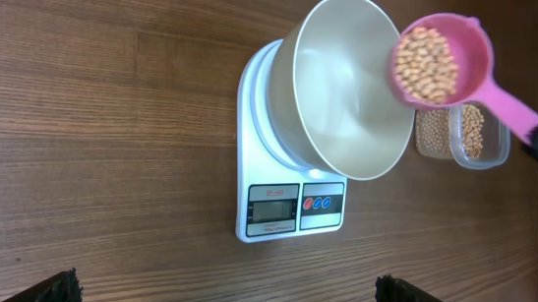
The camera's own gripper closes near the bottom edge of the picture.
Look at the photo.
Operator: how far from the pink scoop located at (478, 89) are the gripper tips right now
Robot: 0.252 metres
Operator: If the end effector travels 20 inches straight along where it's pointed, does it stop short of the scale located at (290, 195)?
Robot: no
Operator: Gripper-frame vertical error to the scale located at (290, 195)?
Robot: down: 0.099 metres
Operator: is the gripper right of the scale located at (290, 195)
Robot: no
